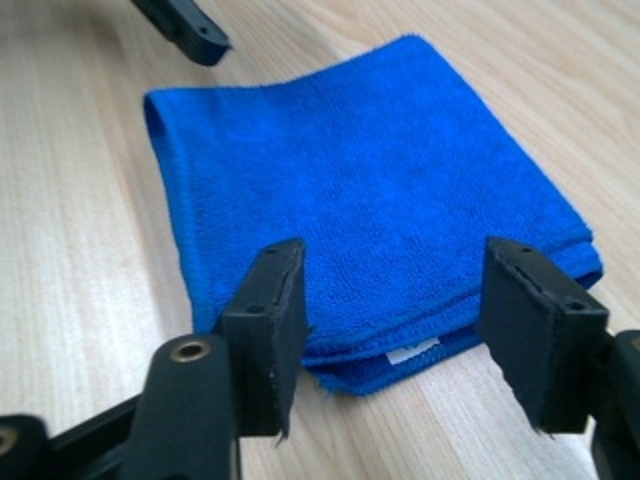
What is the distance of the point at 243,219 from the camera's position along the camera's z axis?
186 mm

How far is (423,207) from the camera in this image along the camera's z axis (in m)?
0.19

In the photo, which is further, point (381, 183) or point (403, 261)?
point (381, 183)

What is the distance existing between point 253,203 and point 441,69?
0.432ft

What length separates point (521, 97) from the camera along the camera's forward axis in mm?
253

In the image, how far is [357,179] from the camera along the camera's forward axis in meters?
0.20

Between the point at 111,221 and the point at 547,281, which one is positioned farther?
the point at 111,221

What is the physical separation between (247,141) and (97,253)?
8.2cm

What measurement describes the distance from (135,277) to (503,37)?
277mm

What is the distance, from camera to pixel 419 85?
23.0cm

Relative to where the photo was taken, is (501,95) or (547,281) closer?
(547,281)

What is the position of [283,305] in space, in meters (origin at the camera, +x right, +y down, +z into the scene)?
(-0.006, 0.011, 0.077)

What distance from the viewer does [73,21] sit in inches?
11.49

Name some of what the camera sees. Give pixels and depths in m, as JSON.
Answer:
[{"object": "cloth", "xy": [355, 181], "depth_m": 0.200}, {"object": "small white tag", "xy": [411, 351], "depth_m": 0.159}]

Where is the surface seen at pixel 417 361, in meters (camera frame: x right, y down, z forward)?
(0.036, 0.045, 0.158)

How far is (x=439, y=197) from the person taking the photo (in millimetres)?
193

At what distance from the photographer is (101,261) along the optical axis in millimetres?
187

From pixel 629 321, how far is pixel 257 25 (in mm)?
275
